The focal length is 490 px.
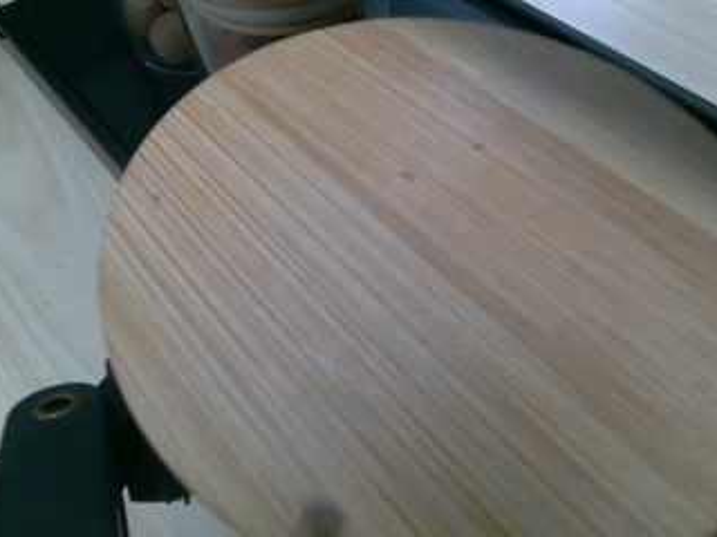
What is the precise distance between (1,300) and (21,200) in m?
0.048

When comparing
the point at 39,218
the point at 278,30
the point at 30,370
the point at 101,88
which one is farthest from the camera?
the point at 101,88

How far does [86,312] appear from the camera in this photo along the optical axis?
0.175m

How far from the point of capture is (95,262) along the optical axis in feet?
0.607

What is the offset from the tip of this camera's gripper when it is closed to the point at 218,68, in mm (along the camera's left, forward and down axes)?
(48, 29, -67)

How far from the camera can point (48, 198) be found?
0.659ft

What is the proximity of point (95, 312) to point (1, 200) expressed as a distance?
0.245 ft

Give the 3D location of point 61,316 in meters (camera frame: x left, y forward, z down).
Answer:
(0.108, 0.174, 0.018)

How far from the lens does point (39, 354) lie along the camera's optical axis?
0.548 ft

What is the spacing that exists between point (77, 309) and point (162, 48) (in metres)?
0.122

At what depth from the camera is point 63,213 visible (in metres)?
0.197

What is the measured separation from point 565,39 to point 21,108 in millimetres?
263

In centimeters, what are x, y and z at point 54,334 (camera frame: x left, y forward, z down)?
(10.9, 17.1, 2.4)

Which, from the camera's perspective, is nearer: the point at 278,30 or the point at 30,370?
the point at 278,30

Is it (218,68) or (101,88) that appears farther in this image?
(101,88)

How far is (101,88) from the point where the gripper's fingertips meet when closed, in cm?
18.9

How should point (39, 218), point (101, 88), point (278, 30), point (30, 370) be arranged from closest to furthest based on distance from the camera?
point (278, 30)
point (30, 370)
point (39, 218)
point (101, 88)

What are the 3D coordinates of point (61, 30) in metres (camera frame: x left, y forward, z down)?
(0.150, 0.241, -0.120)

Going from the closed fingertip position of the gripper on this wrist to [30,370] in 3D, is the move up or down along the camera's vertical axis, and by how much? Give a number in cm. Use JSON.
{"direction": "down", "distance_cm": 2.7}

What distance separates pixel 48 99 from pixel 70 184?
58 millimetres

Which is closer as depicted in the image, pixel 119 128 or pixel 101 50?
pixel 119 128

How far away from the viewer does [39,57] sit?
0.225 m

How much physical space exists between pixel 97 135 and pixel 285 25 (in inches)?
4.70

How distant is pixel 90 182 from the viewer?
0.205 meters

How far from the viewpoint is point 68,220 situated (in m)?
0.195

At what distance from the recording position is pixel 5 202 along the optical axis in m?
0.199
